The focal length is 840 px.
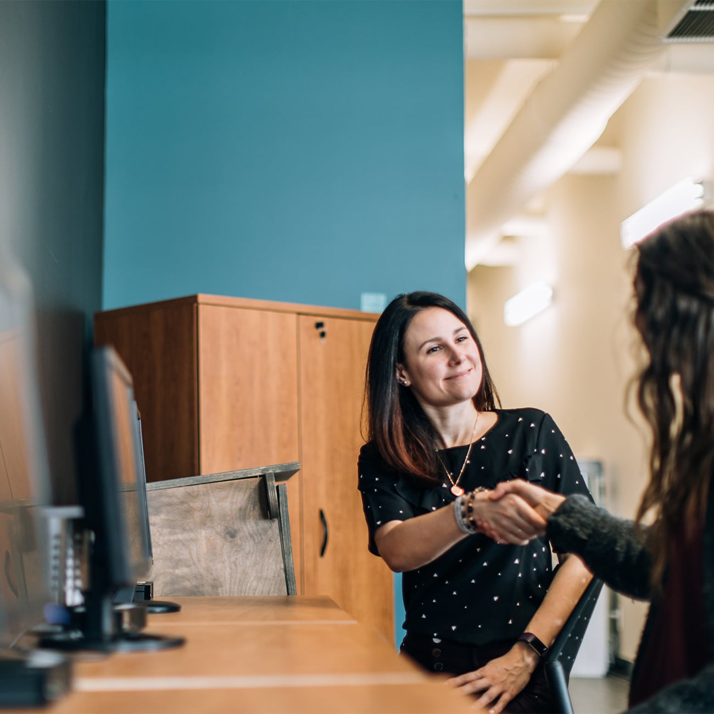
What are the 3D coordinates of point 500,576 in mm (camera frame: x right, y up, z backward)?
(321, -494, -1893)

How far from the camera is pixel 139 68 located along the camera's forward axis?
3.73 m

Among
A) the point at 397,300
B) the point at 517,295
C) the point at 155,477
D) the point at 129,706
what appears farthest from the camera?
the point at 517,295

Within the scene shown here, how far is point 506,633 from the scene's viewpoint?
6.07ft

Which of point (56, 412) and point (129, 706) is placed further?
point (56, 412)

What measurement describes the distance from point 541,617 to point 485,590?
133mm

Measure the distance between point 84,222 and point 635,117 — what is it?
4.28m

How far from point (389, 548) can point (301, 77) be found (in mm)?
2629

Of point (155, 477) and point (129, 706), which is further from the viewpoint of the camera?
point (155, 477)

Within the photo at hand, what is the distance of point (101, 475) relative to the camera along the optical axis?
109cm

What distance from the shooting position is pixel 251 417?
3133 mm

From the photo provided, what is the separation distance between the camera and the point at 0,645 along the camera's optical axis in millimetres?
1076

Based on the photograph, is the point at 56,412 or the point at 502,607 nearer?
the point at 502,607

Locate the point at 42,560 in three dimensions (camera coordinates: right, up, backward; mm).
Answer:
(-470, -304, -1260)

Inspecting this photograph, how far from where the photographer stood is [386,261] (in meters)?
3.83

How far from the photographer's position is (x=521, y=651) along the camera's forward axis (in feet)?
5.86

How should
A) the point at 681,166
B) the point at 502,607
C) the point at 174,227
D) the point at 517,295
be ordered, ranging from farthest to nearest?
the point at 517,295 → the point at 681,166 → the point at 174,227 → the point at 502,607

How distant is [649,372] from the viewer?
1120mm

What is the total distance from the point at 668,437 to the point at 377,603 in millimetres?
2436

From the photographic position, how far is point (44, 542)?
4.13 ft

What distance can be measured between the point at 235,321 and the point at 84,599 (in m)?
1.93

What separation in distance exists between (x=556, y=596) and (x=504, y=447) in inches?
14.5

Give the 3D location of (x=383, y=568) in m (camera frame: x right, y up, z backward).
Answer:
(0.10, -0.85, -3.37)
